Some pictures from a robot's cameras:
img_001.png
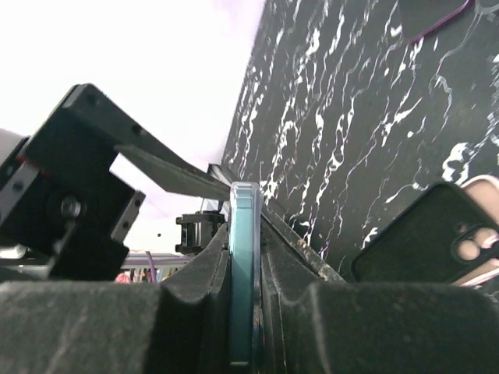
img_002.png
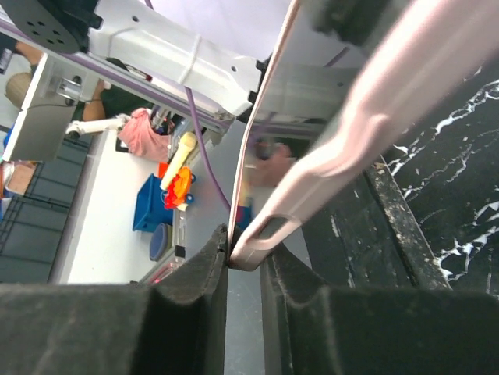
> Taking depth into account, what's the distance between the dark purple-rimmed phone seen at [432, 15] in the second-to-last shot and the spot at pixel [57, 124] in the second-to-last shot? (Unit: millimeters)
371 millimetres
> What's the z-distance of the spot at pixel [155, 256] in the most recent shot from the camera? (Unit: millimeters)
2223 millimetres
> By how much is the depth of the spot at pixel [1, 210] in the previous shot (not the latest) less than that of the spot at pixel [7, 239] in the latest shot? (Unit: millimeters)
1633 millimetres
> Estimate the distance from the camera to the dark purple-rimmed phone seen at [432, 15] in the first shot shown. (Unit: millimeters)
322 millimetres
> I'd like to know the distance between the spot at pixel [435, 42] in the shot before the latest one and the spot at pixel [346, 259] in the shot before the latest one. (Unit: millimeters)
267 millimetres
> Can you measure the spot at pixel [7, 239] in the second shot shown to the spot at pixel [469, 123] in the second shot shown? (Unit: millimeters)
2275 millimetres
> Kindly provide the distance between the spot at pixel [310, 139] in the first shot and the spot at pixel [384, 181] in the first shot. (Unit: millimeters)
159 millimetres
